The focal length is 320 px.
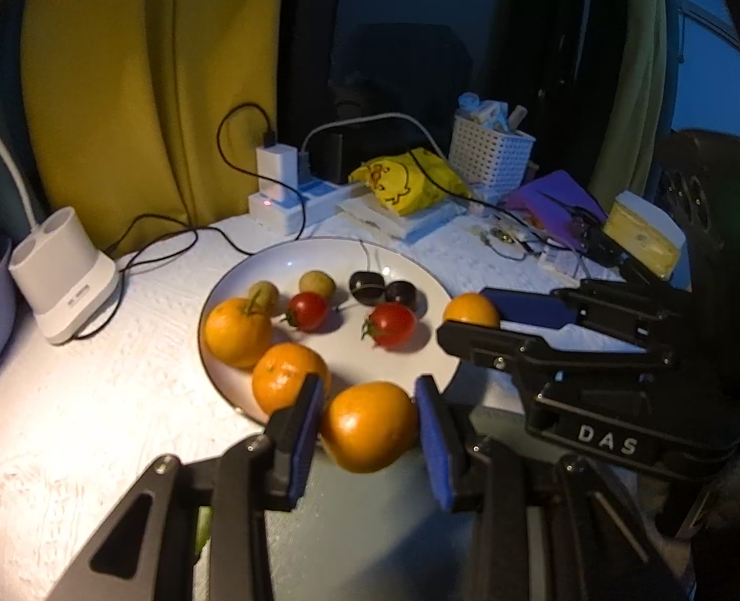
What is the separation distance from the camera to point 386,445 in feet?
0.32

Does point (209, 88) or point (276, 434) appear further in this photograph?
point (209, 88)

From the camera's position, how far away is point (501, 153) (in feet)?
1.22

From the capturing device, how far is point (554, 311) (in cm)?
14.4

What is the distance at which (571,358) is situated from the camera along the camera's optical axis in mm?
94

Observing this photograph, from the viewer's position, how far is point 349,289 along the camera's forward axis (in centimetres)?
23.8

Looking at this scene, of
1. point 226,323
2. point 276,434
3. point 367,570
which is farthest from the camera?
point 226,323

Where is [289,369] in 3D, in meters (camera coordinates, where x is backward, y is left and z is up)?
(-0.152, 0.040, -0.035)

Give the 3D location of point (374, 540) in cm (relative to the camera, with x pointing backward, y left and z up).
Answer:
(-12.5, -0.3, -12.2)

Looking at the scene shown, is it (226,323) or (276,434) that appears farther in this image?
(226,323)

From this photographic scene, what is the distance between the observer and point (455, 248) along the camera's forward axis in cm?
33.2

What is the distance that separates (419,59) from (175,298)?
527 millimetres

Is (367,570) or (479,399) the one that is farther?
(479,399)

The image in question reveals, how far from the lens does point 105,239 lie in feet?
0.80

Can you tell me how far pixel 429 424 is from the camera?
95mm

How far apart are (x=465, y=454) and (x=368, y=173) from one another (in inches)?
12.52

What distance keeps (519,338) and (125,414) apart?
0.23 m

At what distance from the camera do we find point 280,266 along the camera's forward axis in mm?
248

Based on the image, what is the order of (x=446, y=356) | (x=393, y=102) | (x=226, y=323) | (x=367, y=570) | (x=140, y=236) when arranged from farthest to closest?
(x=393, y=102), (x=140, y=236), (x=446, y=356), (x=226, y=323), (x=367, y=570)

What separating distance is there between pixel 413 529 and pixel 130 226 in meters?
0.37

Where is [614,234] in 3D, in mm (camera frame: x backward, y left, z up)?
(-325, -333, 91)

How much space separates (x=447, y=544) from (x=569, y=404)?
110mm

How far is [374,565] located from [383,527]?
0.89 inches
